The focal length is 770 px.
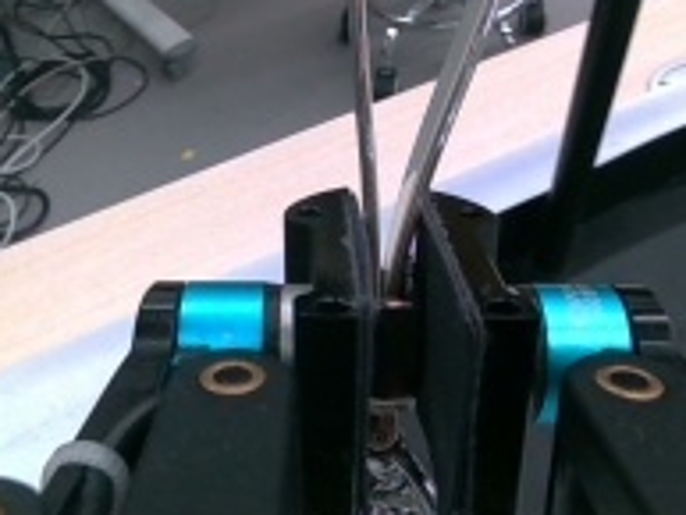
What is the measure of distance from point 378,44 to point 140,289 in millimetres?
1210

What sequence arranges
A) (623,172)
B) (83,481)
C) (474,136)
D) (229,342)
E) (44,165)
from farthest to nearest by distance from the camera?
(44,165), (474,136), (623,172), (229,342), (83,481)

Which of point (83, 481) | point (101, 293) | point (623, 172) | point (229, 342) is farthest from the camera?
point (101, 293)

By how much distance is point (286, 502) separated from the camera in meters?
0.058

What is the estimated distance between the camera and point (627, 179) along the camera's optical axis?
0.992 ft

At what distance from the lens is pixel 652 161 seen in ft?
0.990

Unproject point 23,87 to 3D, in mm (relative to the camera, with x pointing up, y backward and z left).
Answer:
(344, -1511, 645)

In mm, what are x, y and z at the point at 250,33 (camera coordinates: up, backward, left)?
(473, -1603, 196)

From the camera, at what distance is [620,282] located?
28.9 centimetres

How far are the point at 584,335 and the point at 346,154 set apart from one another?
0.300 m

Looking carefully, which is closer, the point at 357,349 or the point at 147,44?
the point at 357,349

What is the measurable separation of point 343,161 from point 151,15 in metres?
1.336

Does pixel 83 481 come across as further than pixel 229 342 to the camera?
No

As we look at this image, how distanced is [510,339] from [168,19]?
1.594 metres

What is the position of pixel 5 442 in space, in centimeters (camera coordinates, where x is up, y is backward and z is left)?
(-6.4, -26.6, 11.8)

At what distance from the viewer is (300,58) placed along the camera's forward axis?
1532mm

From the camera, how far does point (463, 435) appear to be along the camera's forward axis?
8.4 centimetres

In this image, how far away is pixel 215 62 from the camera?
1.543 metres

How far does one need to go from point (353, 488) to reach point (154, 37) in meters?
1.553

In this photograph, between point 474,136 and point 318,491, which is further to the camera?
point 474,136

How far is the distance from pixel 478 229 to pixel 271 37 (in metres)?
1.567

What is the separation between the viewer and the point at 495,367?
81 mm

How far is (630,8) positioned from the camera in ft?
0.658
